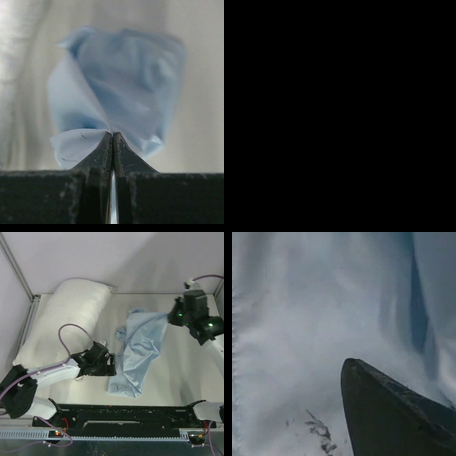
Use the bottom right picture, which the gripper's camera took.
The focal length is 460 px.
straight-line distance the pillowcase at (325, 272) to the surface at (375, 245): 2.4 centimeters
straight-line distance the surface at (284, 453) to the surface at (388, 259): 9.1 centimeters
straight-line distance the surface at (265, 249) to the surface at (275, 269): 0.9 centimeters
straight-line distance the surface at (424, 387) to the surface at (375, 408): 11.9 centimeters
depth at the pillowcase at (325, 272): 18.2 centimeters
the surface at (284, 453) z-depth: 19.6 centimeters
